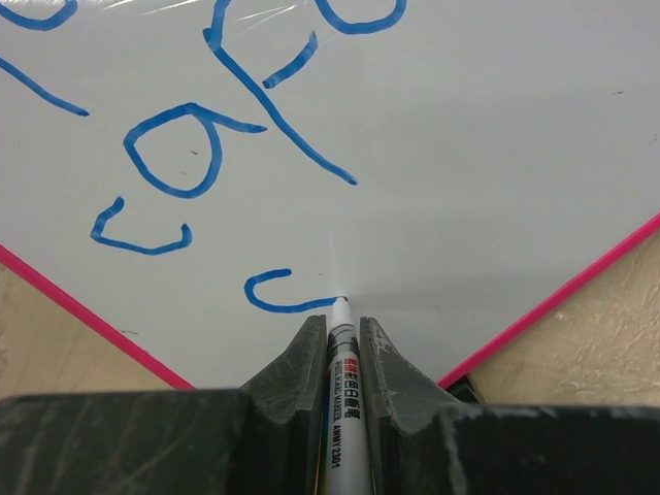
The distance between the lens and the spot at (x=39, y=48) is 0.149 m.
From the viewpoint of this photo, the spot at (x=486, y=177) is 0.178 m away.
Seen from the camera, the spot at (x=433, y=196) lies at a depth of 0.179 m.
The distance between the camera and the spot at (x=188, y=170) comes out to 0.169 m.
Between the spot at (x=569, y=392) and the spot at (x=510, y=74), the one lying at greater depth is the spot at (x=569, y=392).
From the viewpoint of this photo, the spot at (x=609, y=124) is 0.176 m away.
